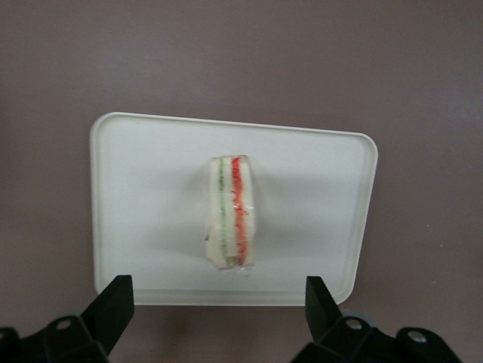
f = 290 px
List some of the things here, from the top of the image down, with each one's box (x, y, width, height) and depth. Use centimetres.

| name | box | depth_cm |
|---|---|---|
| white plastic tray | [91, 113, 286, 193] | 41.6 |
| wrapped sandwich | [206, 155, 49, 115] | 33.2 |

